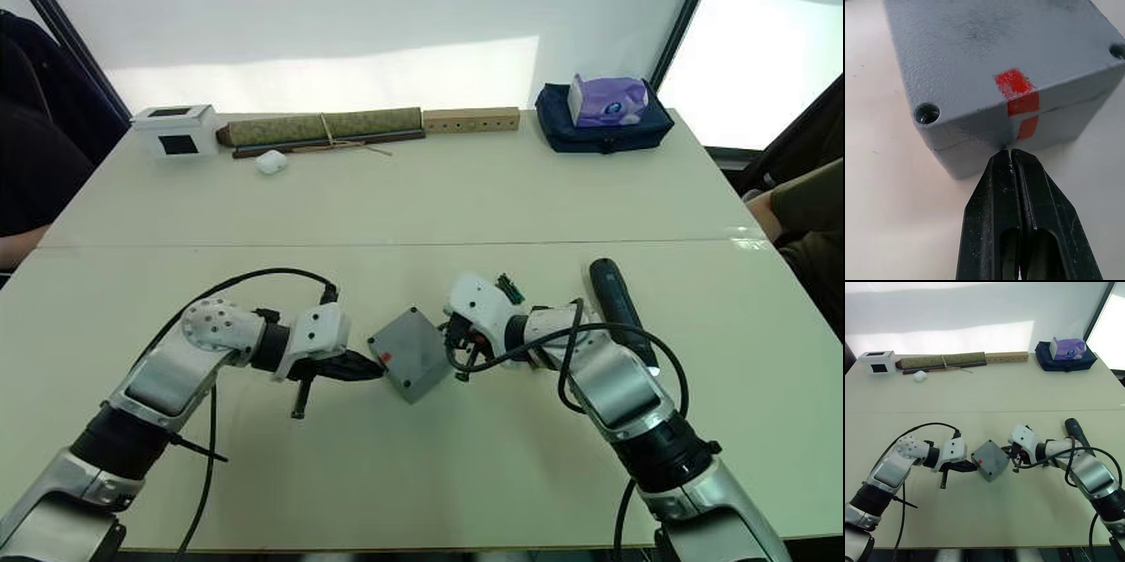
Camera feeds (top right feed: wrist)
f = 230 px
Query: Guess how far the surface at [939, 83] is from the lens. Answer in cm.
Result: Depth: 7.7 centimetres.
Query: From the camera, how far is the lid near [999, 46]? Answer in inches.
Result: Around 3.2 inches.
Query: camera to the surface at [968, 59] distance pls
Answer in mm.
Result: About 81 millimetres.
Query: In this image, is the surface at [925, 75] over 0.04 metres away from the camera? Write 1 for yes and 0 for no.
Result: 1
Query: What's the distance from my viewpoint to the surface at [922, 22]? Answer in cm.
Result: Estimated at 9.1 centimetres.
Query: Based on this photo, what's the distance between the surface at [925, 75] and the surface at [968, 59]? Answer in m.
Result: I get 0.016 metres.
